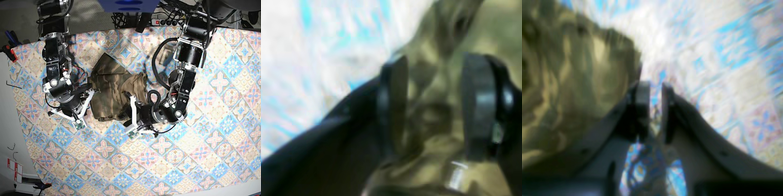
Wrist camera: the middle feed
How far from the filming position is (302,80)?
0.779ft

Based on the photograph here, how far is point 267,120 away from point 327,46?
0.269 ft

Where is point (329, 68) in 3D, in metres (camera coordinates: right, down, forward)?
(-0.052, -0.026, 0.232)

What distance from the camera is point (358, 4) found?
0.231m

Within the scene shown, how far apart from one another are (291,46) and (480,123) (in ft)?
0.664

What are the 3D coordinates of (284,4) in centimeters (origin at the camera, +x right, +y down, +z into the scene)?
(-9.3, -8.4, 24.4)

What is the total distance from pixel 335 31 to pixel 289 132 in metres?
0.097

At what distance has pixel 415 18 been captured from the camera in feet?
0.724

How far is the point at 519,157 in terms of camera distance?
74mm

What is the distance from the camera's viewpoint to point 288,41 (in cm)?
24.1

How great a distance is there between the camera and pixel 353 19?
0.757 ft

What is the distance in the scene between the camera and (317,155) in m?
0.068

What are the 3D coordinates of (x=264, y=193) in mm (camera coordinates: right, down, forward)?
(-24, 19, 56)

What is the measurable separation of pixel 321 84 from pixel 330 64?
0.064 feet

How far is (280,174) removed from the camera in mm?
61

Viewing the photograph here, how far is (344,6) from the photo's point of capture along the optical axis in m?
0.233

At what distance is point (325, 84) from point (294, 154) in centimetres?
17.2

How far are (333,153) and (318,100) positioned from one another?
17.3cm
